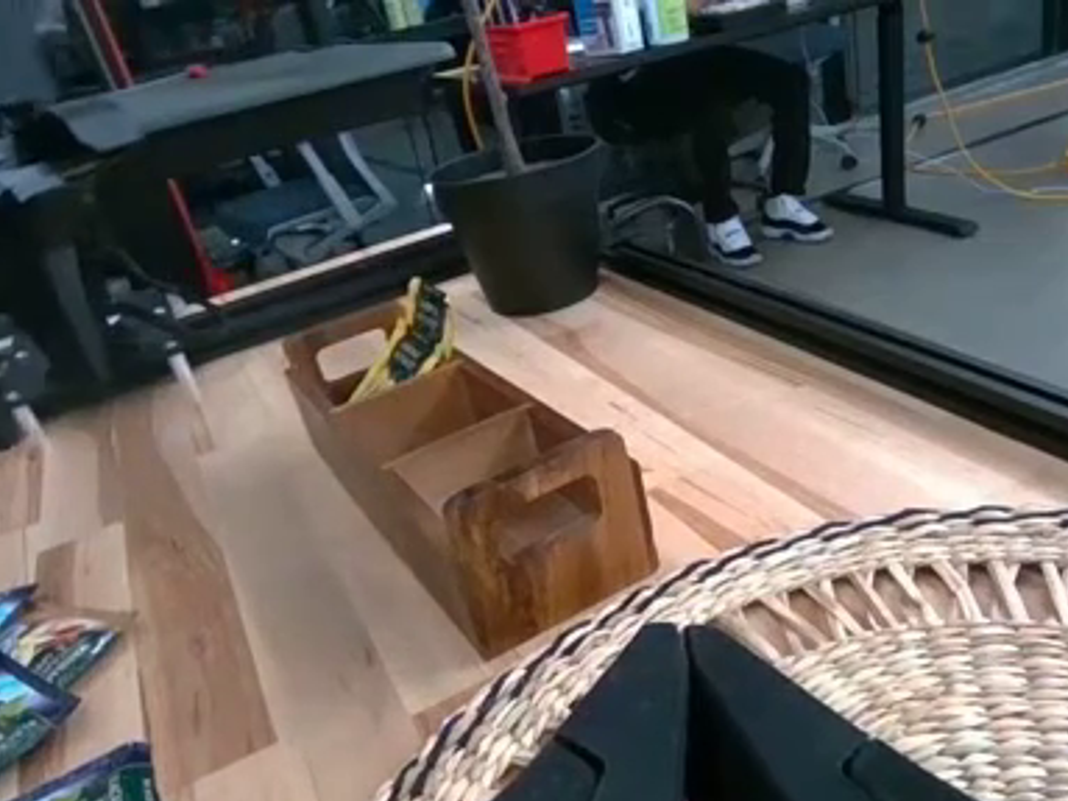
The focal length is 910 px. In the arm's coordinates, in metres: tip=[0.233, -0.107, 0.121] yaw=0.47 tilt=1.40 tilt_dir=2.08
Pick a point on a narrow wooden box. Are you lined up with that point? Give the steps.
Narrow wooden box: pixel (481, 489)
Where the gripper would land if lowered straight down: below the image
Error right in the image ≈ -0.071 m
Error up in the image ≈ 0.183 m
Image right, in the arm's axes = (cos(yaw), sin(yaw)) = (cos(0.47), sin(0.47)) = (0.892, 0.453)
Image up, in the arm's axes = (-sin(yaw), cos(yaw)) = (-0.453, 0.892)
Move = error right · image right + error up · image up = -0.071 · (0.892, 0.453) + 0.183 · (-0.453, 0.892) = (-0.146, 0.131) m
Target = tip + move = (0.233, -0.107) + (-0.146, 0.131) = (0.087, 0.024) m
Distance to move = √((-0.146)² + 0.131²) = 0.196 m
Lined up (within 0.02 m)? 0.196 ≥ 0.02, so no
